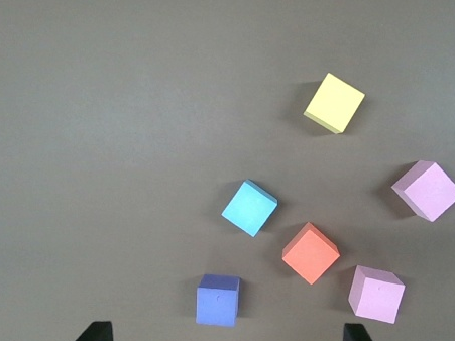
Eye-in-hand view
would the orange block at [311, 253] be more than 3 centimeters across

yes

Need depth of the pink cube at [425, 188] from the camera. Report lengths in cm. A rough figure will do.

56 centimeters from the camera.

What width must the gripper clear to close on the blue block at [252, 204]? Report lengths in cm. A rough figure will do.

Close to 6 centimeters.

Teleop here, how wide is the pink cube at [425, 188] so I can set the jaws? Report lengths in cm. A rough figure will do.

roughly 7 centimeters

Estimate how far from the lens the orange block at [311, 253] is. Report lengths in cm. A rough figure will do.

Its depth is about 58 centimeters.

